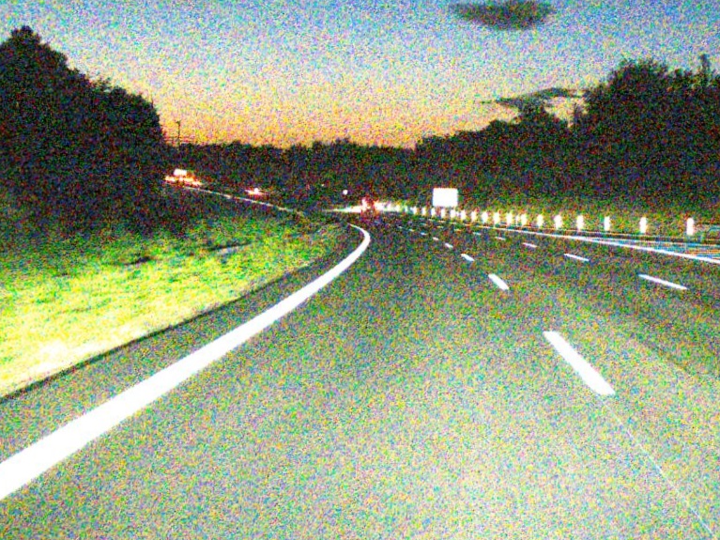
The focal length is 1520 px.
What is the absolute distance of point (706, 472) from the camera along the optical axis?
9018 mm

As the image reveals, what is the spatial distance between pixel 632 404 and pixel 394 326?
28.0ft

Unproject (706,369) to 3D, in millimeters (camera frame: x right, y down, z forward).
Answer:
(3459, 950, 14975)

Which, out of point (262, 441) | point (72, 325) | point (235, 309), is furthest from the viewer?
point (235, 309)

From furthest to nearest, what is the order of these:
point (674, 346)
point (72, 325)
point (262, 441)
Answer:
point (674, 346)
point (72, 325)
point (262, 441)

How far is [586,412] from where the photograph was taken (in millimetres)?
11577

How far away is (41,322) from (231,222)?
30.9m

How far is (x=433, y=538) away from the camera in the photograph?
7137 mm

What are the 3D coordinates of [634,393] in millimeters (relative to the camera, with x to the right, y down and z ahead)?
(2334, 1008, 12831)

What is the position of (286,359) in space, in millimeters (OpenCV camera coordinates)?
(-741, 874, 15790)

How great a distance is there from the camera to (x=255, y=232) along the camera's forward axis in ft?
150

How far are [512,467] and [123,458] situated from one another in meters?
2.44

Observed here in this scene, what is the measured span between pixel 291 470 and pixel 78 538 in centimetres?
198

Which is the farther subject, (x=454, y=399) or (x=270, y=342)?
(x=270, y=342)

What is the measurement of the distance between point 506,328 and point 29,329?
678 cm

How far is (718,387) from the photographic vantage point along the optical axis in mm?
13302

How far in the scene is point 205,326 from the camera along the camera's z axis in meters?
20.4

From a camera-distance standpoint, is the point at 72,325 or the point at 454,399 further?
the point at 72,325

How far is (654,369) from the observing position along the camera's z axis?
584 inches

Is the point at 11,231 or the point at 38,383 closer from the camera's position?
the point at 38,383

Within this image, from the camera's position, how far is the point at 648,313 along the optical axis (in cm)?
2298

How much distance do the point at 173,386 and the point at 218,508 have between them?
5459mm

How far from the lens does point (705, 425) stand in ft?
35.7
